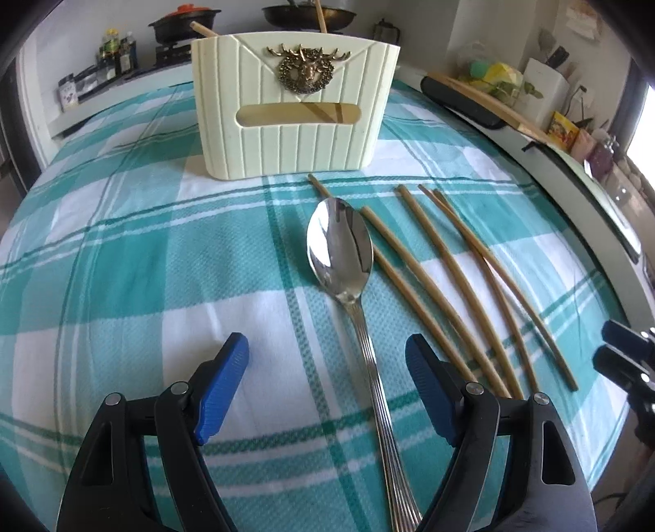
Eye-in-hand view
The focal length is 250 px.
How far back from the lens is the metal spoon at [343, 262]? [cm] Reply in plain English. Its depth is about 14.4 centimetres.
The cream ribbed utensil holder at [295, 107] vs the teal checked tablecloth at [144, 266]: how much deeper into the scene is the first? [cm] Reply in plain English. Roughly 2.2 centimetres.
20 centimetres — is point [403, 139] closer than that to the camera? nope
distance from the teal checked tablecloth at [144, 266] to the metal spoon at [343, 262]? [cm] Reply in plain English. Straight line: 13.2 centimetres.
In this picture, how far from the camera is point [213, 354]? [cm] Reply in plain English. About 11.5 centimetres.
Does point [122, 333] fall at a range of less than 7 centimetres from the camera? nope
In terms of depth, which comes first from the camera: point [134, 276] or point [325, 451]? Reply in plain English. Closer: point [325, 451]
